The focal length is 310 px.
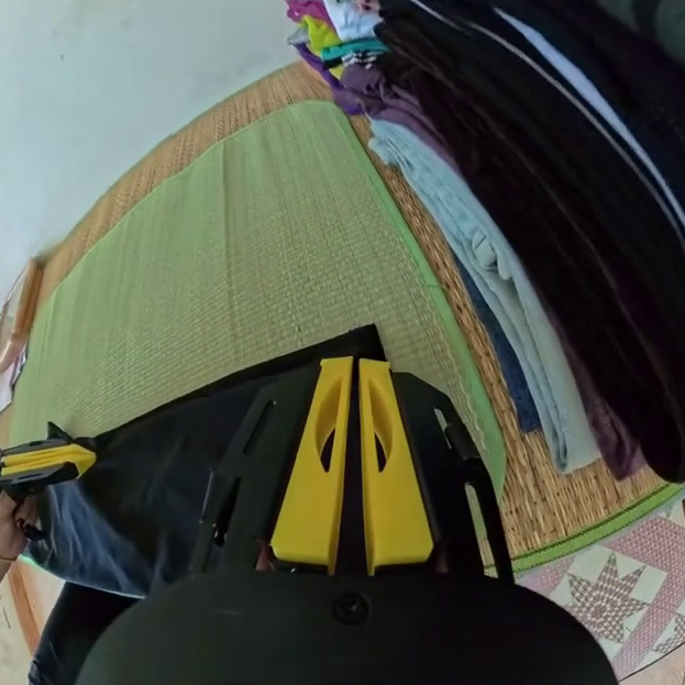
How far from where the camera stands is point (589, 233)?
0.483ft

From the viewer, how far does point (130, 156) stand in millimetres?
821

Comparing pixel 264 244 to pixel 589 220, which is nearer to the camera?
pixel 589 220

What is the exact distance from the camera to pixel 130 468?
386mm

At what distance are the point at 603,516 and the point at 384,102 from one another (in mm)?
496

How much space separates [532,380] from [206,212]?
0.600 metres

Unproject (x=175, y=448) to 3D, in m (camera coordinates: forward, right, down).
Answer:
(0.369, -0.228, 0.138)

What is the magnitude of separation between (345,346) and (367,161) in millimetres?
312

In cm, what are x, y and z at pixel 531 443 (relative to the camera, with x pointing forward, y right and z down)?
(24.7, 17.8, 9.1)

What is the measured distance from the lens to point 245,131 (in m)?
0.621

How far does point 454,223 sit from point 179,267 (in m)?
0.468

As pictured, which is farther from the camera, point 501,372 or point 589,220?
point 501,372

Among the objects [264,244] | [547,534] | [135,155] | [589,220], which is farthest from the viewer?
[135,155]

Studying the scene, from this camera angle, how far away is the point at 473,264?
0.904ft

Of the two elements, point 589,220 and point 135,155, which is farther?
point 135,155

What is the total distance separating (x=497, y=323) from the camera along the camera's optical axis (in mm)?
278

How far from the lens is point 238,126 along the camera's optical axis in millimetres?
647

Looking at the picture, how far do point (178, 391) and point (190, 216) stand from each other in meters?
0.363

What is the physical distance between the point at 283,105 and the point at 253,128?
0.093m

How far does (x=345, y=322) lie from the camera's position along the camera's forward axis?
362mm

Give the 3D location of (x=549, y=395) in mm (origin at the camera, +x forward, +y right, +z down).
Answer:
(219, 171, 40)

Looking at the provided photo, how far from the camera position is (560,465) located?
0.216 meters

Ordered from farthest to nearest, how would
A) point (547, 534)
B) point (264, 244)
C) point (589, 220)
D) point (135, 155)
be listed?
point (135, 155), point (264, 244), point (547, 534), point (589, 220)
